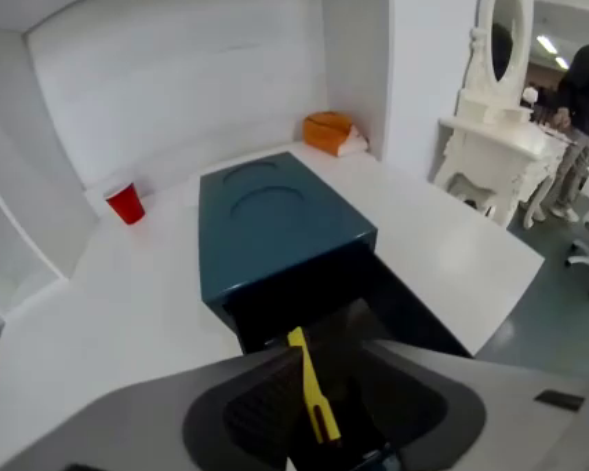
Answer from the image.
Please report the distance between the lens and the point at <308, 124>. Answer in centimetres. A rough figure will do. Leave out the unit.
45
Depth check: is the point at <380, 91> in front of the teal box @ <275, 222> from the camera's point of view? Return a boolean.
False
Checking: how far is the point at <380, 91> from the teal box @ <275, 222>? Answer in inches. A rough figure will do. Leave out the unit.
14
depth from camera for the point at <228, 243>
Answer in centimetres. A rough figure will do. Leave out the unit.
18
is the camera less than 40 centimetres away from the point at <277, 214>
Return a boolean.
True
